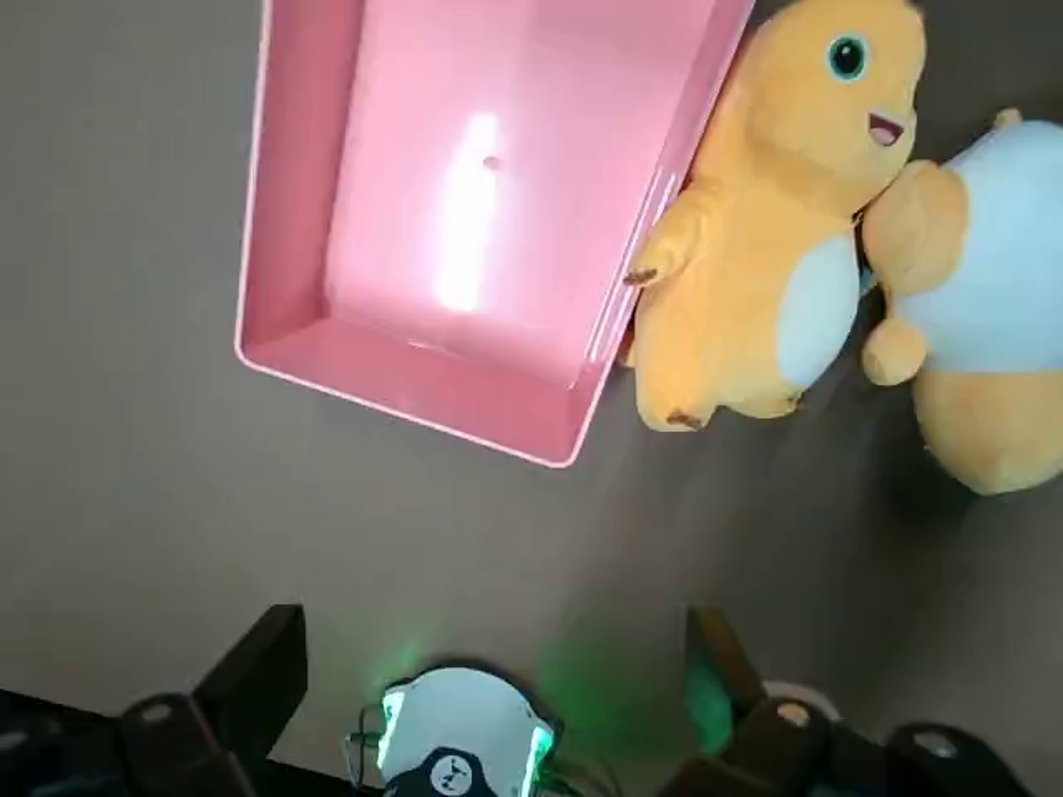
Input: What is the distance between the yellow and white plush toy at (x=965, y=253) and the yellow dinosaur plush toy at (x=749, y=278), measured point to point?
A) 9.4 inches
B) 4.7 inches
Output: B)
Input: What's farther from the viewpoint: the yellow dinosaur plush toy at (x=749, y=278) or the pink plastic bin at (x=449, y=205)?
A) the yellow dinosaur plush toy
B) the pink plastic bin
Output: B)
